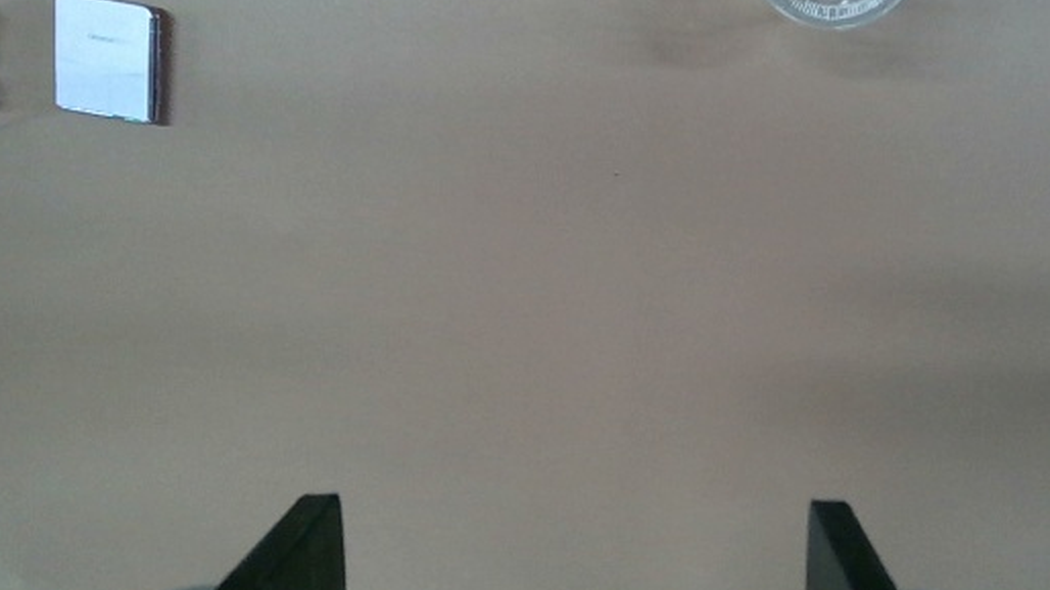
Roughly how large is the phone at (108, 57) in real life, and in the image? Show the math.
Physical size ≈ 8.5 cm
Edge pixels: (107, 116), (110, 0)
Size in the image = √((110 - 107)² + (116 - 0)²) = 116 px
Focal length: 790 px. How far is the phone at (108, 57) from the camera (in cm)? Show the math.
Distance from the camera = focal length × physical size / size in the image = 790 × 8.5 / 116 = 57.9 cm
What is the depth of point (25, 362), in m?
0.65
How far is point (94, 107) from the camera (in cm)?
58.8
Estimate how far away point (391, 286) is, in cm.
62.3
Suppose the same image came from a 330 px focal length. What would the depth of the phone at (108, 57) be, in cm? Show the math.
Distance from the camera = focal length × physical size / size in the image = 330 × 8.5 / 116 = 24.2 cm
